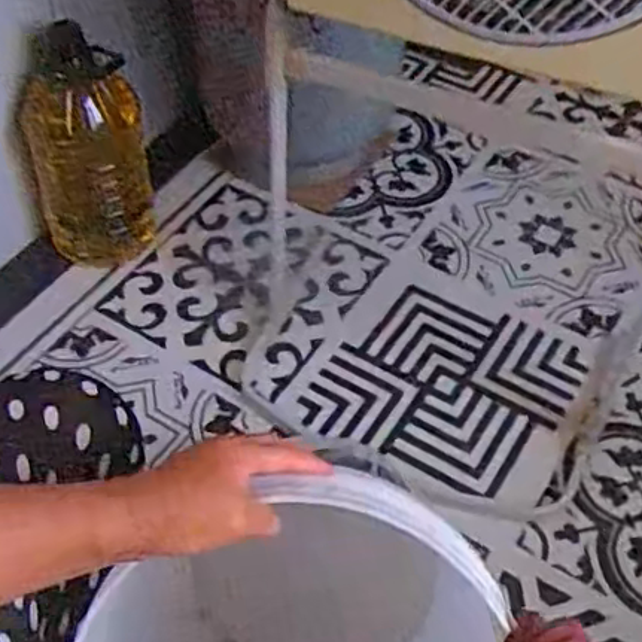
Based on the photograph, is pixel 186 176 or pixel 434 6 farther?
pixel 186 176

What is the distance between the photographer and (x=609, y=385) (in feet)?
3.866

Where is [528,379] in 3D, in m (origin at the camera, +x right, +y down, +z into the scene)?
(0.281, 0.079, 1.183)

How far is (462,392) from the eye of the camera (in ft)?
3.812

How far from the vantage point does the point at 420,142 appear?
148.1 centimetres

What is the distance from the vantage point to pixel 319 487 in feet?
1.812

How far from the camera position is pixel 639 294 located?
1291mm

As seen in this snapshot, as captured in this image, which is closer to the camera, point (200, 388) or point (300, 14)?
point (300, 14)

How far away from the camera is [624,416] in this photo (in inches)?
44.89

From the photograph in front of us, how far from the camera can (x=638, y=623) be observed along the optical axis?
37.85 inches

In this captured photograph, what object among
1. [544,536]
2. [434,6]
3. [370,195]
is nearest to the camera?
[434,6]

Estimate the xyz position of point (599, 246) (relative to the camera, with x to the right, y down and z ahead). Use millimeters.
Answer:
(427, -114, 1340)

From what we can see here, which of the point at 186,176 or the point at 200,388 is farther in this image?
the point at 186,176

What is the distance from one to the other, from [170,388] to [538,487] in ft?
1.588

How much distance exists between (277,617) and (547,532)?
0.341 metres

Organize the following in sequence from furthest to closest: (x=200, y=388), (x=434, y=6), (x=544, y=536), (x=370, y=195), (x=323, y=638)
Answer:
(x=370, y=195), (x=200, y=388), (x=544, y=536), (x=323, y=638), (x=434, y=6)

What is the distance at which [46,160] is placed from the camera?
1189mm

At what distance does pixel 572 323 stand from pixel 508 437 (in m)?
0.235

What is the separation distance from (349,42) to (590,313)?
1.973 feet

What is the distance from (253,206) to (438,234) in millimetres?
292

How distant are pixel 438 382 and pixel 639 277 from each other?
38.0 cm

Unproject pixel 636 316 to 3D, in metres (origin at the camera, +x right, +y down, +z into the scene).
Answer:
(0.453, -0.006, 1.256)

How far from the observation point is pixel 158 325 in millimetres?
1192
